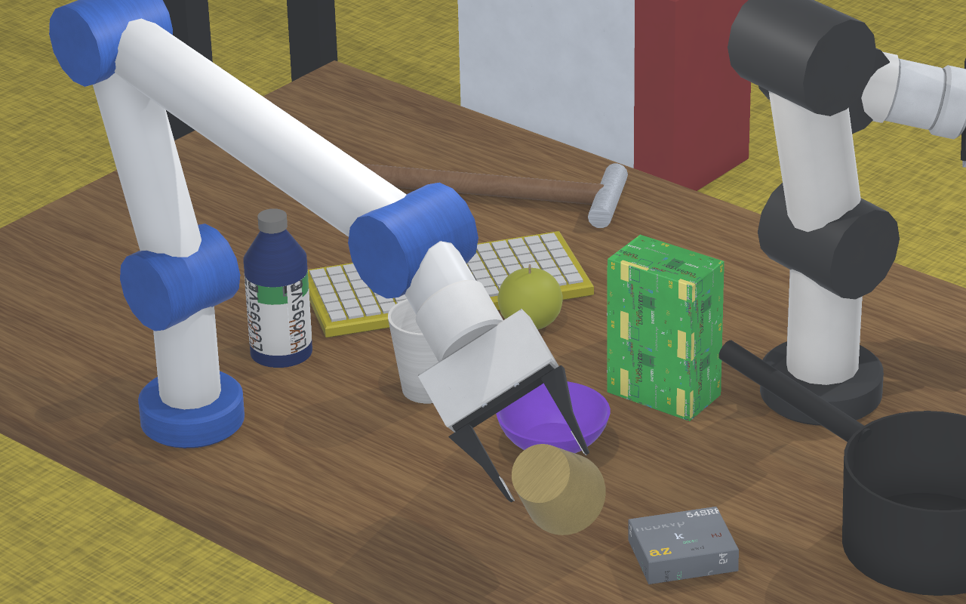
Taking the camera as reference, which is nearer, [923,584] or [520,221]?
[923,584]

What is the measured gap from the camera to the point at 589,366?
293.6 cm

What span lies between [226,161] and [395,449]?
0.672 m

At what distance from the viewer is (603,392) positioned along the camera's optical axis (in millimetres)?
2890

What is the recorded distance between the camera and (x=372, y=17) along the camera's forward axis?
547.5 centimetres

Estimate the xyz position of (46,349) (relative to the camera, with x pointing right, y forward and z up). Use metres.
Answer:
(-0.467, 2.990, -0.050)

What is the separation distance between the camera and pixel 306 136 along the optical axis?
2590mm

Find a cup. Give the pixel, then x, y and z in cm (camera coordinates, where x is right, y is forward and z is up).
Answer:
[558, 488], at (6.5, 240.5, -16.1)

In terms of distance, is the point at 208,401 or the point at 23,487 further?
the point at 23,487

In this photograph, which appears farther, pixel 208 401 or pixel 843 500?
pixel 208 401

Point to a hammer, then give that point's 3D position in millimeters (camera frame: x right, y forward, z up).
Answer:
(519, 187), at (42, 3242, 133)

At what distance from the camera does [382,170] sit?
327.6 centimetres

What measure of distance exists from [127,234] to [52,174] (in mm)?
1769

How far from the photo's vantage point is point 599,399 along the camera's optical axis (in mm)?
2815

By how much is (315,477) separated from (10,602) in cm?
120.2

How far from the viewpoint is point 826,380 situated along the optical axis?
2.826 meters

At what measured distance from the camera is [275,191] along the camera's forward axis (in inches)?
129.44

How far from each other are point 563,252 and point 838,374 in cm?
41.4

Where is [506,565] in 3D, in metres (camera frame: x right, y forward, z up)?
(0.022, 2.632, -0.248)
